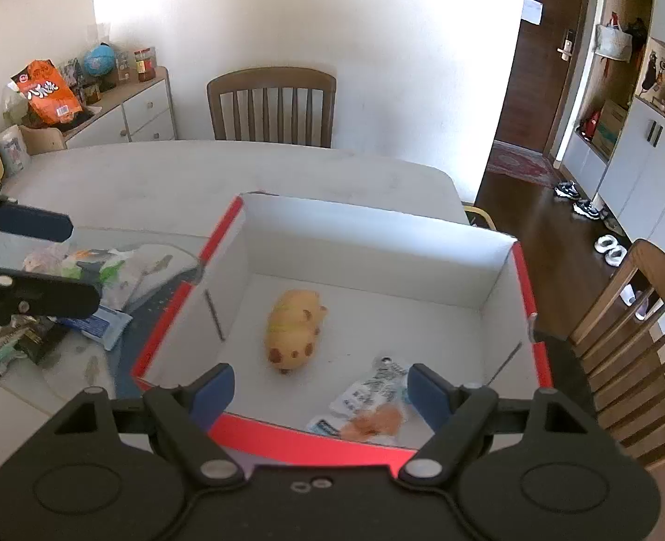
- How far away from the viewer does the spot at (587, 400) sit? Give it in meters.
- 0.605m
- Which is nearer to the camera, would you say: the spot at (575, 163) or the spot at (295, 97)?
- The spot at (295, 97)
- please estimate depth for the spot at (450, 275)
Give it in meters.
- 0.348m
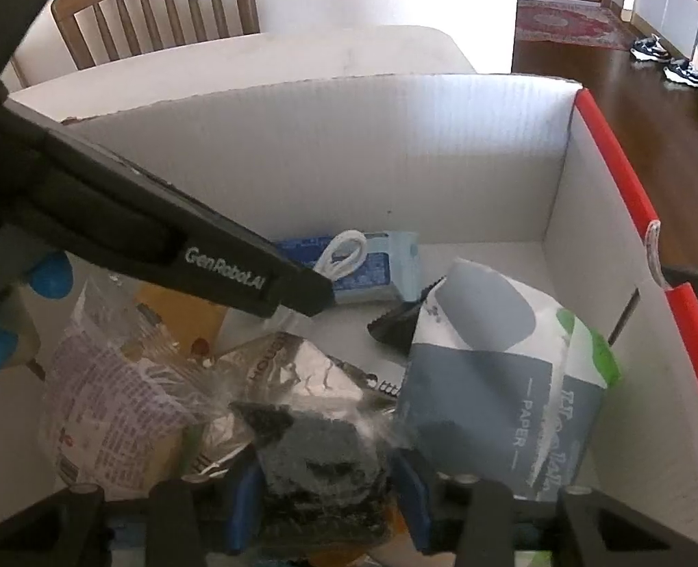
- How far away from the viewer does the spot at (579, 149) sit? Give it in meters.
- 0.220m
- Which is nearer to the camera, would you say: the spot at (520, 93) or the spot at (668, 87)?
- The spot at (520, 93)
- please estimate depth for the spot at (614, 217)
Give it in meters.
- 0.184m
